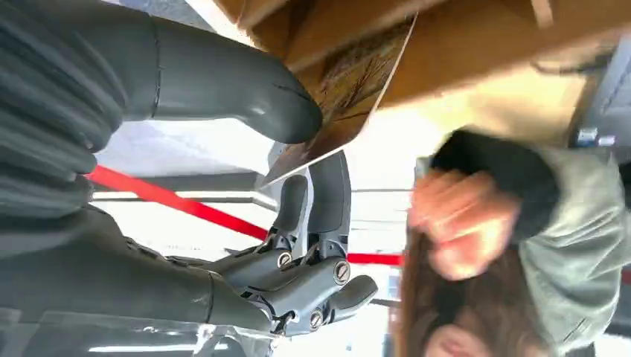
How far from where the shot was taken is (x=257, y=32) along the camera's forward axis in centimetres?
15.1

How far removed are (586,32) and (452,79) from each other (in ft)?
0.123

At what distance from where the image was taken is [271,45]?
0.510 feet

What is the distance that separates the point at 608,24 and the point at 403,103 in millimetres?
62

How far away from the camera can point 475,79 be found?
0.359ft

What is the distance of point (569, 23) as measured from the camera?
0.093 m

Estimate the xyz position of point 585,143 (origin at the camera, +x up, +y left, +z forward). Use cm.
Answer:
(5.0, -36.0, 42.5)

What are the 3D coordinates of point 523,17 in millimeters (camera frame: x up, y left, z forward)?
(54, -68, 105)

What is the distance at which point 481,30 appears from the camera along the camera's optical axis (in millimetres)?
115

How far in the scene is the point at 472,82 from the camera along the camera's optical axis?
11.0 cm

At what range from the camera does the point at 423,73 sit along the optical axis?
127 mm

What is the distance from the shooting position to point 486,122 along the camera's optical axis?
1.350 feet

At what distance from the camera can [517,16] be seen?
106 millimetres

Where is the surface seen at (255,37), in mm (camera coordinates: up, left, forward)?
(67, 28, 151)

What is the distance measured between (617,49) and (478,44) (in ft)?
0.800
